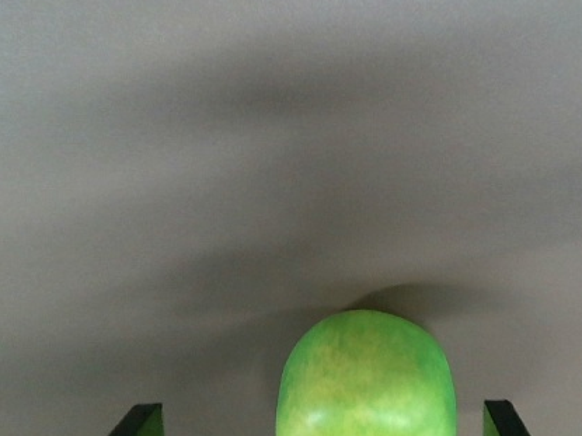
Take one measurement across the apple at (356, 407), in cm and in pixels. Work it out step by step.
Real span: about 7.7 cm
Edge pixels: (276, 407), (456, 407)
Apparent span = 456 - 276 = 180 px
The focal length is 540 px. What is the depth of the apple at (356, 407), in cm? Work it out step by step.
Depth = focal length * real span / apparent span = 540 * 7.7 / 180 = 23.1 cm
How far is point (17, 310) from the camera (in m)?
0.267
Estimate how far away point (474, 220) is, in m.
0.242
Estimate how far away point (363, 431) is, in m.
0.214
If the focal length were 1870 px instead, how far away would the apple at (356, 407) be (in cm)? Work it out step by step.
Depth = focal length * real span / apparent span = 1870 * 7.7 / 180 = 80.0 cm
